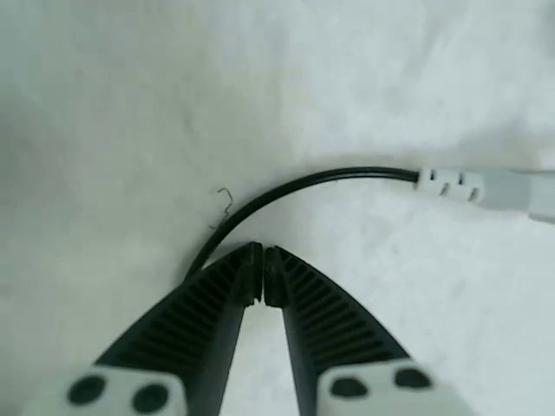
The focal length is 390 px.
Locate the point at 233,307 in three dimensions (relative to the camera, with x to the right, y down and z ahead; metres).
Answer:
(-0.014, 0.026, 0.102)

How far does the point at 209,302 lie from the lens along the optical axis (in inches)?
3.85

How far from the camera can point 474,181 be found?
4.13 inches

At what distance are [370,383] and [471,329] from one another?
7.8 centimetres

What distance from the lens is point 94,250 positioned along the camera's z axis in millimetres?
124

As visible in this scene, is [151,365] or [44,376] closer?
[151,365]

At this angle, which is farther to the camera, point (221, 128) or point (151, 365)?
point (221, 128)

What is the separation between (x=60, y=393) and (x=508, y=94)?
0.422 ft

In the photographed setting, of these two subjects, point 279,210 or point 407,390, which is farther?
point 279,210

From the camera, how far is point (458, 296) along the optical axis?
13.1 centimetres

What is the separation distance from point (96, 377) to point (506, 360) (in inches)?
5.26

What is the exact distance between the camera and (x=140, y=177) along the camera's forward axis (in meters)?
0.12

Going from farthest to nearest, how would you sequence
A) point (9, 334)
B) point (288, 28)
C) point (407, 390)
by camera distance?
point (9, 334) → point (288, 28) → point (407, 390)

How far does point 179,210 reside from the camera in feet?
0.40

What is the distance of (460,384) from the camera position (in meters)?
0.14

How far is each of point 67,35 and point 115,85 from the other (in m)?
0.02

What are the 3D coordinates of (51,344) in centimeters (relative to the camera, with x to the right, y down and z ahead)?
(-8.0, 4.7, 13.4)

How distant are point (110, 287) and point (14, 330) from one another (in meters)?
0.04

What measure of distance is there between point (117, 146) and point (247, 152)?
1.49 inches

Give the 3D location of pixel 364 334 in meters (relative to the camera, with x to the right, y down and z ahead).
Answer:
(0.018, 0.028, 0.088)

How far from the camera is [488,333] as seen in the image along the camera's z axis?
135 millimetres

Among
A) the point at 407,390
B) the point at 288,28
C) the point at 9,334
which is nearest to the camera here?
the point at 407,390

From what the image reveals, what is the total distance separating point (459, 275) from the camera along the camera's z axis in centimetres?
12.8
